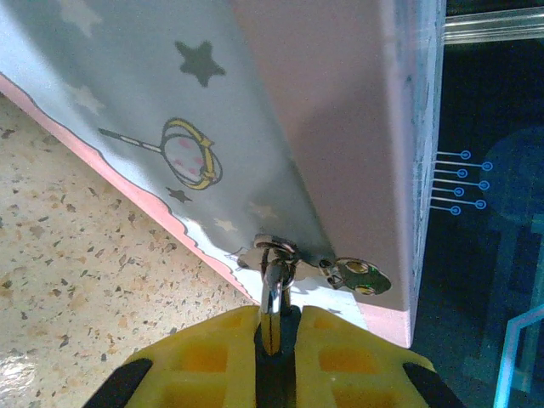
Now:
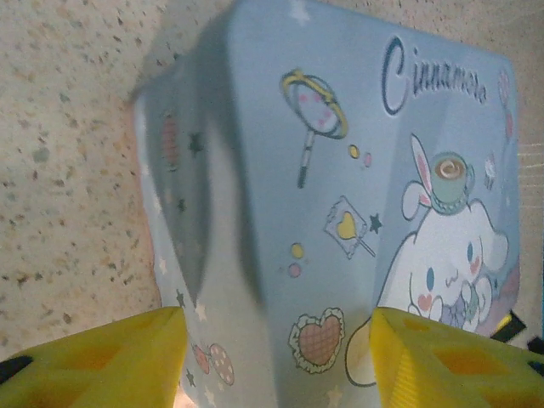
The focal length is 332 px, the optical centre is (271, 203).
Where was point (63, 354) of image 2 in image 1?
on the gripper
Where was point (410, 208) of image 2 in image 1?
out of view
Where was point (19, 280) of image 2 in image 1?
out of view
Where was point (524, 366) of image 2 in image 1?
on the gripper
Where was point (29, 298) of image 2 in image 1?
out of view
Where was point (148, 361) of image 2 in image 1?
on the gripper
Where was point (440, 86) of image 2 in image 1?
out of view
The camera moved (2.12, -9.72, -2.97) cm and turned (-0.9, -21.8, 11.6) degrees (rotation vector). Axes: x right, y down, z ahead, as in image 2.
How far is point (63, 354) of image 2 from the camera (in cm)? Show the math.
Same point in image 1: it moves with the camera, so can't triangulate
Depth ≈ 6.5 cm
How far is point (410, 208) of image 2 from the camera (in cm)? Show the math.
Same point in image 1: out of view, so can't triangulate
Depth ≈ 10.3 cm
